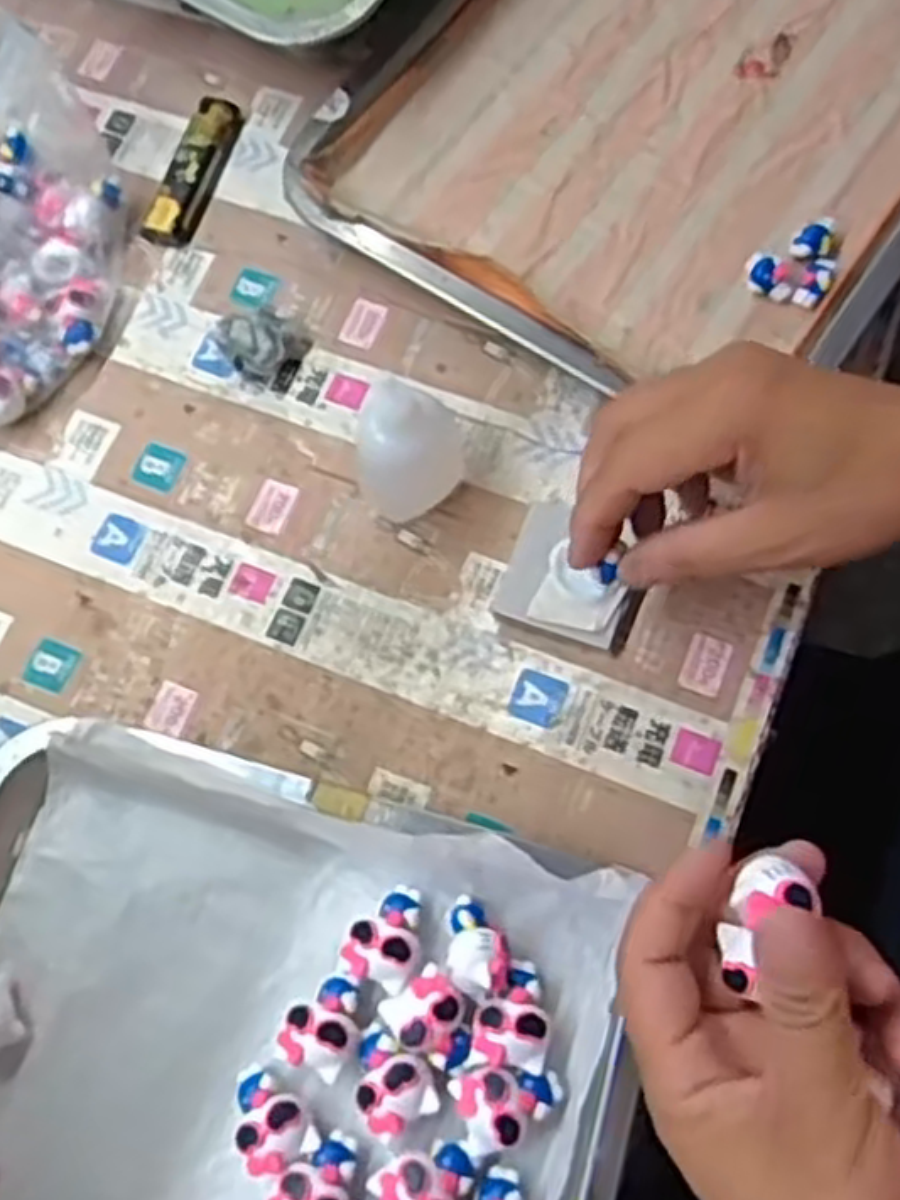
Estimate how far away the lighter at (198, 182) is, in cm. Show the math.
Edges: (228, 99), (159, 246)
True size ~ 7.8 cm
Size in the image = sqrt((228 - 159)**2 + (246 - 99)**2) = 162 px
Focal length ~ 1120 px
Distance = focal length * true size / size in the image = 1120 * 7.8 / 162 = 53.9 cm
